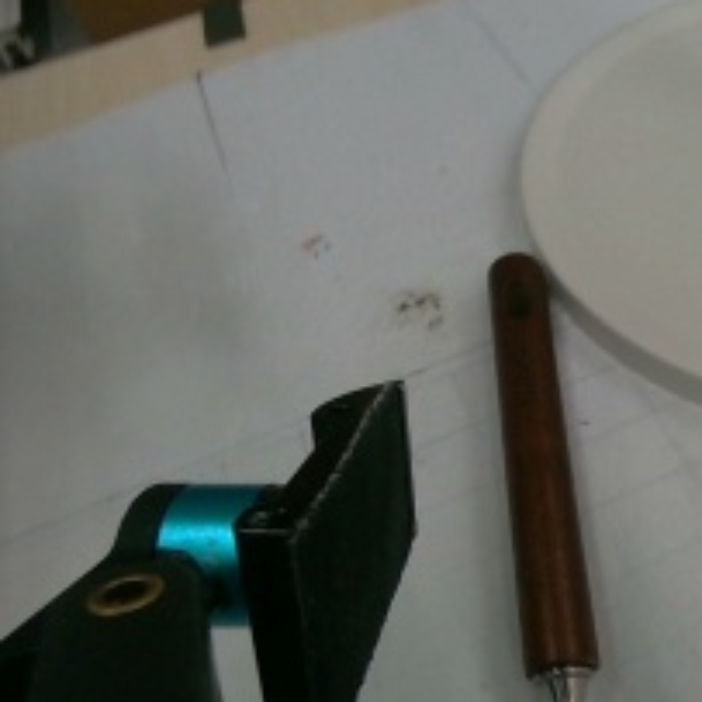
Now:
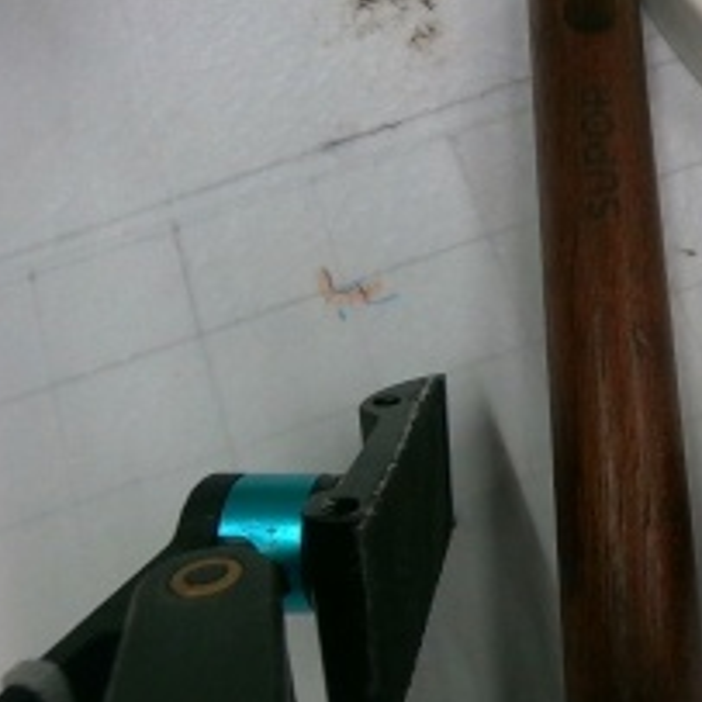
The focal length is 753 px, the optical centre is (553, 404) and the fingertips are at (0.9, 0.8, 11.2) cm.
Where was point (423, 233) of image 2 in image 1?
[439, 426]
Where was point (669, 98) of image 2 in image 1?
[570, 345]
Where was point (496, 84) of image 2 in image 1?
[476, 345]
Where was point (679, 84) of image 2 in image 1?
[576, 337]
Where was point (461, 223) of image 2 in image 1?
[460, 418]
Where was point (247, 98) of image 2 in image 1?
[340, 363]
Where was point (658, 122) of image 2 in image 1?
[563, 357]
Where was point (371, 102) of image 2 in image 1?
[408, 359]
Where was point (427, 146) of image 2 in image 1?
[439, 380]
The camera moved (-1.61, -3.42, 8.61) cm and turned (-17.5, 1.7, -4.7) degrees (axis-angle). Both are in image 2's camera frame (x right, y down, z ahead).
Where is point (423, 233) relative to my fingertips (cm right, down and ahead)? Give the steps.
In image 1: (439, 426)
Lens distortion: small
Corrected for the turn = (439, 426) rotated by (17.5, -1.7, 4.7) degrees = (419, 179)
Shift in y = 179 - 233 = -54 px
Pixels from centre = 179 - 404 = -225 px
Depth = (focal length * move down - pixels from centre * move ahead) / shift = (753 * (-3.42) - (-225) * 8.61) / (-54) = (-2575.26 - (-1937.25)) / (-54) = -638.01 / (-54) = 11.8 cm
Right of the camera = (x - centre x) * depth / focal length = (423 - 553) * 11.8 / 753 = -2.0 cm
Down from the camera = (y - centre y) * depth / focal length = (233 - 404) * 11.8 / 753 = -2.7 cm
From the fingertips = (right, down, depth) - fingertips = (-2.0, -2.7, 11.8) - (0.9, 0.8, 11.2) = (-2.9, -3.5, 0.6) cm
Between the fingers? no
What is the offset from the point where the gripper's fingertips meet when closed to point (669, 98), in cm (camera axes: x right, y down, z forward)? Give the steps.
In image 1: (570, 345)
Lens distortion: small
Corrected for the turn = (570, 345) rotated by (17.5, -1.7, 4.7) degrees = (563, 101)
Shift in x = 563 - 669 = -106 px
Pixels from centre = 563 - 553 = 10 px
Depth = (focal length * move right - pixels from centre * move ahead) / shift = (753 * (-1.61) - 10 * 8.61) / (-106) = (-1212.33 - 86.1) / (-106) = -1298.43 / (-106) = 12.2 cm
Right of the camera = (x - centre x) * depth / focal length = (669 - 553) * 12.2 / 753 = 1.9 cm
Down from the camera = (y - centre y) * depth / focal length = (98 - 404) * 12.2 / 753 = -5.0 cm
From the fingertips = (right, down, depth) - fingertips = (1.9, -5.0, 12.2) - (0.9, 0.8, 11.2) = (1.0, -5.8, 1.0) cm
Between the fingers? no
